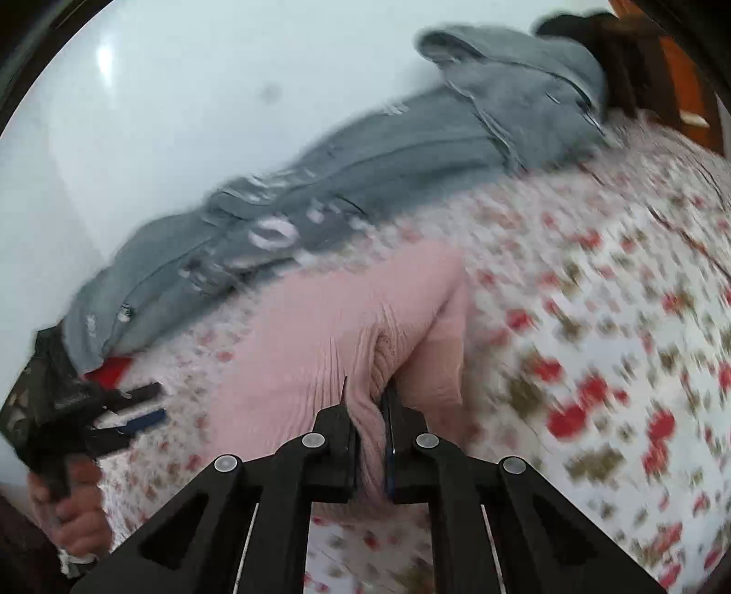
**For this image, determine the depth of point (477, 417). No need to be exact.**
In this image, the depth of point (477, 417) is roughly 0.13 m.

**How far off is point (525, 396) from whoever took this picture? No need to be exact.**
The distance between the lens and point (525, 396) is 0.13 m.

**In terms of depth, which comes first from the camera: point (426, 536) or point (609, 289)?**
Between point (609, 289) and point (426, 536), the nearer to the camera turns out to be point (426, 536).

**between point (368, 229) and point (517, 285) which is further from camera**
Given point (368, 229) and point (517, 285), the farther one from the lens is point (368, 229).

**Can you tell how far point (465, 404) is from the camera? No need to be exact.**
In this image, the depth of point (465, 404) is roughly 0.14 m.

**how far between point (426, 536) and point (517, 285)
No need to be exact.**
The distance of point (426, 536) from point (517, 285) is about 0.20 m.

